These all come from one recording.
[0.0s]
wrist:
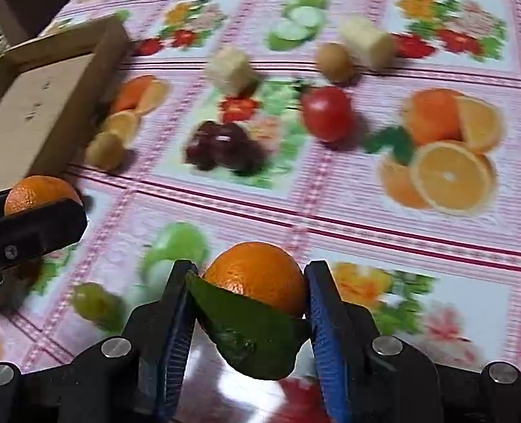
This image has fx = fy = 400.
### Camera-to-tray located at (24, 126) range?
roughly 13.8 in

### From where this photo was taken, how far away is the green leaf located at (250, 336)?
roughly 4.0 in

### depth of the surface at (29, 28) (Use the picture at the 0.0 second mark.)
roughly 47.2 in

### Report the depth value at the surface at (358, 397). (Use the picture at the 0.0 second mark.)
roughly 2.8 in

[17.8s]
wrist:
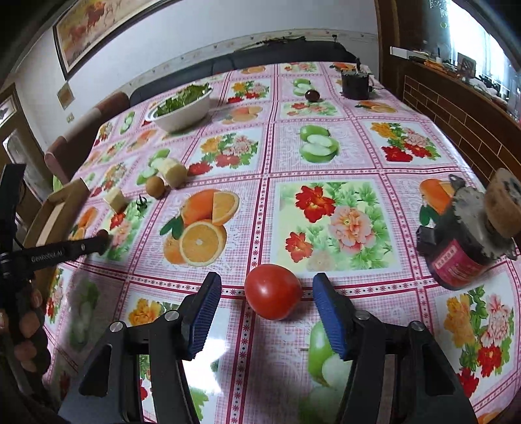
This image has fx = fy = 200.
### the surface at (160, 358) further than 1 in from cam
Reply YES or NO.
YES

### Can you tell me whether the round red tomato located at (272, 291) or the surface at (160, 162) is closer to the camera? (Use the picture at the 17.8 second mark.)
the round red tomato located at (272, 291)

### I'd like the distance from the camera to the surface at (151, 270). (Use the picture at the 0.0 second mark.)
roughly 8.7 in

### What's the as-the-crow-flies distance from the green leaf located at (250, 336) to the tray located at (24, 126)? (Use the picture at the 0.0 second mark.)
roughly 14.3 in

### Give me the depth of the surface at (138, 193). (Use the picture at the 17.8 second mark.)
roughly 9.4 in

